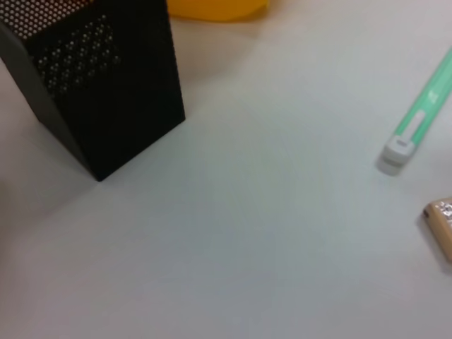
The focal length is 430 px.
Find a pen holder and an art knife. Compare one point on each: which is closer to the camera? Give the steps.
Pen holder: pixel (105, 85), depth: about 21.3 cm
Art knife: pixel (421, 116), depth: about 26.3 cm
Compare the depths: 21.3 < 26.3
Closer: pen holder
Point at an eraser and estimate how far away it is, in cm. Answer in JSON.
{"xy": [442, 219], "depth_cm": 22.7}
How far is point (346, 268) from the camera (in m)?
0.227
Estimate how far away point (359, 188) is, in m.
0.252
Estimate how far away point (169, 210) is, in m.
0.249
